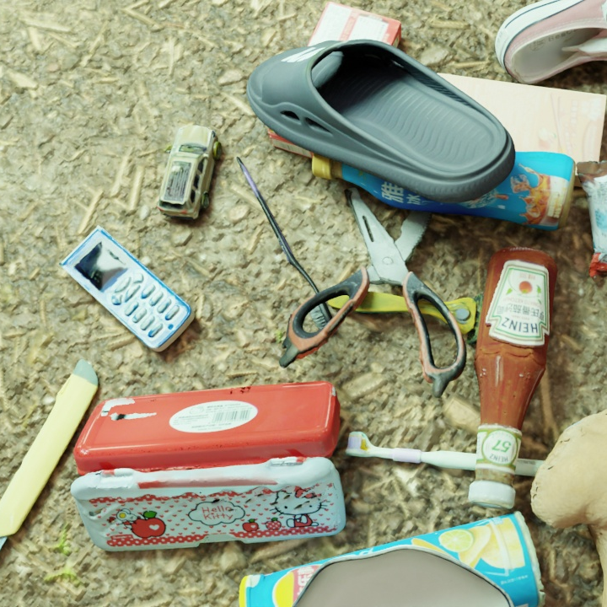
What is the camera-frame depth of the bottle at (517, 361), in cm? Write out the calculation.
Opposite edges: (524, 248), (491, 507)
Actual size across the line of sight ≈ 20.6 cm
Size in the image = √((524 - 491)² + (507 - 248)²) = 261 px
Focal length ≈ 770 px
Depth = focal length · actual size / size in the image = 770 · 20.6 / 261 = 60.8 cm
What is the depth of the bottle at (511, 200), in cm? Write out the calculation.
Opposite edges: (313, 174), (573, 187)
Actual size across the line of sight ≈ 22.1 cm
Size in the image = √((573 - 313)² + (187 - 174)²) = 260 px
Depth = focal length · actual size / size in the image = 770 · 22.1 / 260 = 65.5 cm
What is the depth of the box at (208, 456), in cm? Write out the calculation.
Opposite edges: (71, 492), (338, 472)
Actual size across the line of sight ≈ 21.2 cm
Size in the image = √((338 - 71)² + (492 - 472)²) = 268 px
Depth = focal length · actual size / size in the image = 770 · 21.2 / 268 = 60.9 cm
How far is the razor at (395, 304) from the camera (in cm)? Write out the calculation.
Opposite edges: (328, 304), (478, 313)
Actual size across the line of sight ≈ 12.7 cm
Size in the image = √((478 - 328)² + (313 - 304)²) = 150 px
Depth = focal length · actual size / size in the image = 770 · 12.7 / 150 = 65.2 cm
